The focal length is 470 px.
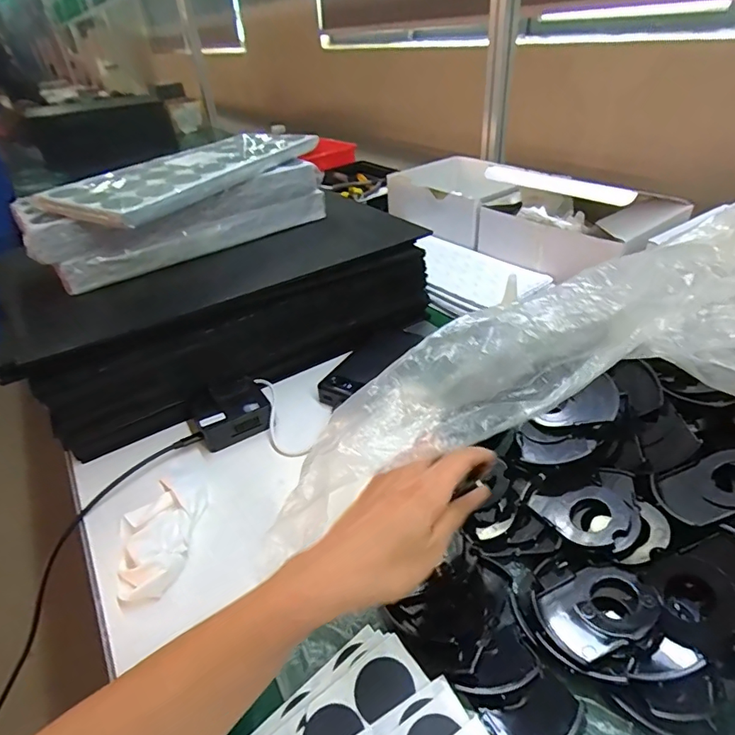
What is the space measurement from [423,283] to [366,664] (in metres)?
0.492

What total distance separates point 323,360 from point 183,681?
41.6 centimetres

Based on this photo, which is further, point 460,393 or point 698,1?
point 698,1

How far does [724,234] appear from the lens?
429 millimetres

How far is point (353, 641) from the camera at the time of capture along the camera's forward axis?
34.0 cm

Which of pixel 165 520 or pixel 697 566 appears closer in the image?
pixel 697 566

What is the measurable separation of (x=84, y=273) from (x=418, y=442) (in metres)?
0.440

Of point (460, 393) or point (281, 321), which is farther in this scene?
point (281, 321)

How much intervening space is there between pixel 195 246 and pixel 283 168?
16.1 cm

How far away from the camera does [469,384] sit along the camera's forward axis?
34.5cm

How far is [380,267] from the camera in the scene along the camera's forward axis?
0.612 meters

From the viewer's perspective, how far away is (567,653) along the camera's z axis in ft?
1.028

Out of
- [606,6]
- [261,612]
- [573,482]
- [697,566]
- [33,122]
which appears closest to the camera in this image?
[261,612]

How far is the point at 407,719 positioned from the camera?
30.0 cm

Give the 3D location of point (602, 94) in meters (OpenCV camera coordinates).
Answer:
(0.789, -0.918, 1.586)

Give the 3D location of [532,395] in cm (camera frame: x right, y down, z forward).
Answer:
(12.1, 2.1, 34.8)

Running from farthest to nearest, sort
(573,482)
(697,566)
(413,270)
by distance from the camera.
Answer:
1. (413,270)
2. (573,482)
3. (697,566)

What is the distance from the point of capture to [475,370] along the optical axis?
0.344m

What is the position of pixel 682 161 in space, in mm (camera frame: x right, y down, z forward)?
(1015, -662, 1517)

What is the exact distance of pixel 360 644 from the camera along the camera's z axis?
1.112 ft

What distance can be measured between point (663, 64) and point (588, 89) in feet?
0.726

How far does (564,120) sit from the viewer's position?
168.5 centimetres

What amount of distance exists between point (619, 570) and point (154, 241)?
0.585 meters
